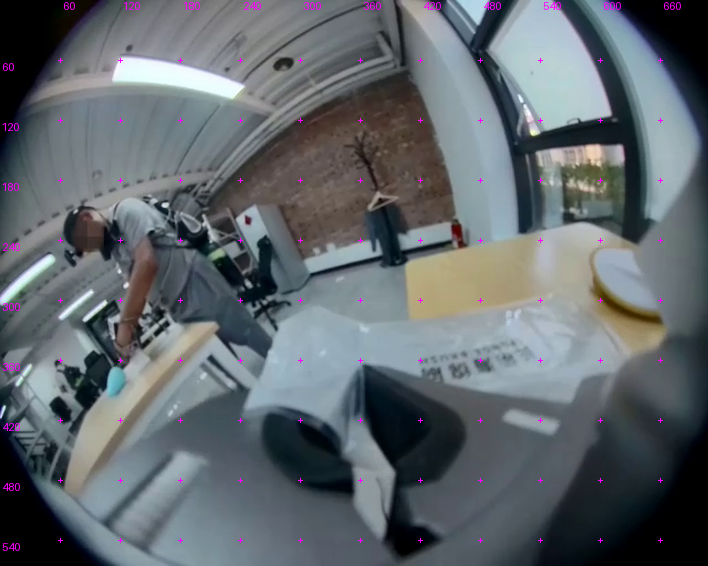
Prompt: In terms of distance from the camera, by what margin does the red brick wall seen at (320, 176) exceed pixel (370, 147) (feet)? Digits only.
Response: 1.2

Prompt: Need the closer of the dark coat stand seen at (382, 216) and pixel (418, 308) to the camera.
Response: pixel (418, 308)

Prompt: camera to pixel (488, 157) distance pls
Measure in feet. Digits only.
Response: 2.7

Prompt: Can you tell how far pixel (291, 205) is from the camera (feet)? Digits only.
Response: 8.5

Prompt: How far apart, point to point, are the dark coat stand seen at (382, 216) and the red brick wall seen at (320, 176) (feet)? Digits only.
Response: 3.9

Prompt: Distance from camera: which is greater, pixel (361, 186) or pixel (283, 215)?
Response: pixel (283, 215)

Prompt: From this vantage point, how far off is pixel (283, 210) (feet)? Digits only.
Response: 8.8

